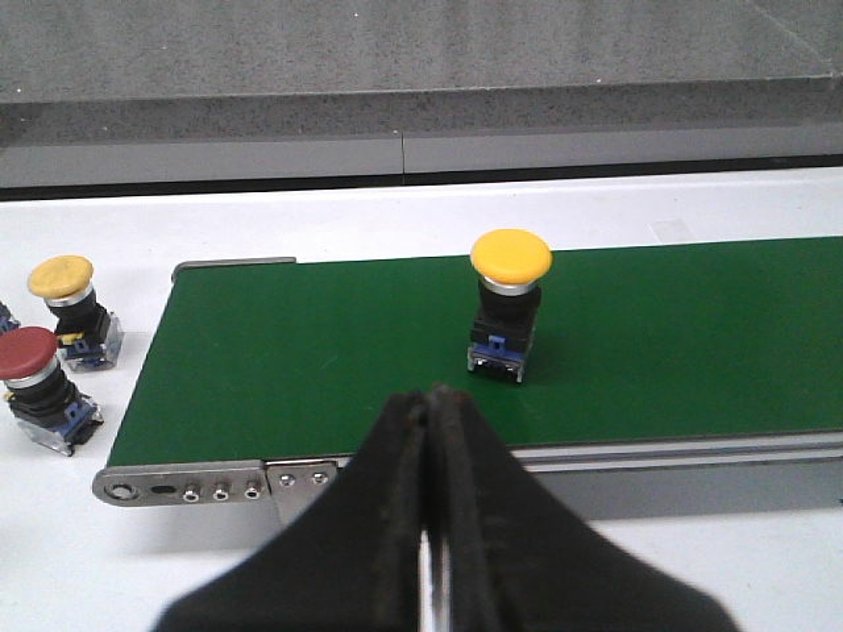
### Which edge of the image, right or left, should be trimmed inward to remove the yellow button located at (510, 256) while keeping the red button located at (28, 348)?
right

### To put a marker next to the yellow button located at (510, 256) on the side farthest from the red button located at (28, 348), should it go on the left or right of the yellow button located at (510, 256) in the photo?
right

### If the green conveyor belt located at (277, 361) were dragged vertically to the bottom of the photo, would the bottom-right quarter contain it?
no

